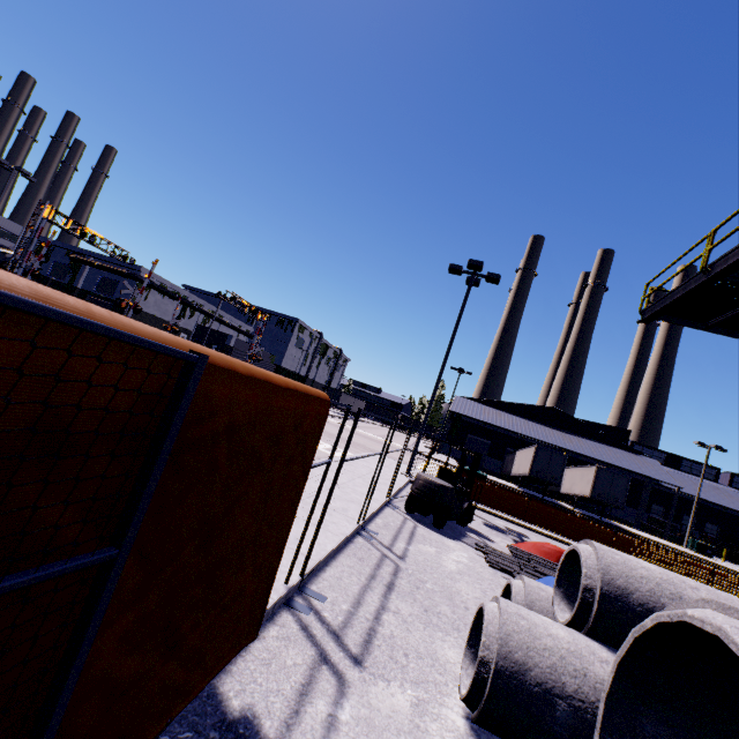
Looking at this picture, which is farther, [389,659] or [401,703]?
[389,659]

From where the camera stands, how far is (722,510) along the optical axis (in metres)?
46.1

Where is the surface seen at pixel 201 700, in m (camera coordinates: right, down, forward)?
(-1.18, 2.32, 2.59)

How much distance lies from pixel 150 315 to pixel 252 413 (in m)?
65.3

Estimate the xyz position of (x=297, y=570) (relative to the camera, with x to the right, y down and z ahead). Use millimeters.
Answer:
(-891, 2488, 4562)

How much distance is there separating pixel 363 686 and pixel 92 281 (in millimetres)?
68496

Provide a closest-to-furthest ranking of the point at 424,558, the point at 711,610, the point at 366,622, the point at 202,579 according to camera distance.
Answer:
the point at 202,579
the point at 711,610
the point at 366,622
the point at 424,558

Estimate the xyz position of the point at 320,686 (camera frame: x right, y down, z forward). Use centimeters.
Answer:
(-41, 265, 309)

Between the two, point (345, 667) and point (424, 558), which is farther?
point (424, 558)

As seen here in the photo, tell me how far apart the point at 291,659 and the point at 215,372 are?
311cm

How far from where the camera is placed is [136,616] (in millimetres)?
1482

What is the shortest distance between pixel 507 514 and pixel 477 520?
3.59 m

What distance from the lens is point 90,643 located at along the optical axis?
1180 mm

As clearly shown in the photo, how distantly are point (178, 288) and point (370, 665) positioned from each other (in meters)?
65.7

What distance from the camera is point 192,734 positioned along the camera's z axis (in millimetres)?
2336

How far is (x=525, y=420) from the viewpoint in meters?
46.3

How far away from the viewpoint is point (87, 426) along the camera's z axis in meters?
1.01

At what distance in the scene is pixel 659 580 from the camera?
3697 mm

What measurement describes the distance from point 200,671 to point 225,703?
76 centimetres

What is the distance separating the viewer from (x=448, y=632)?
4688 mm

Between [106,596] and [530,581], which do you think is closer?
[106,596]

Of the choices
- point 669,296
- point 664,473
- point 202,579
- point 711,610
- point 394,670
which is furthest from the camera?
point 664,473

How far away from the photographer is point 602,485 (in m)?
30.7
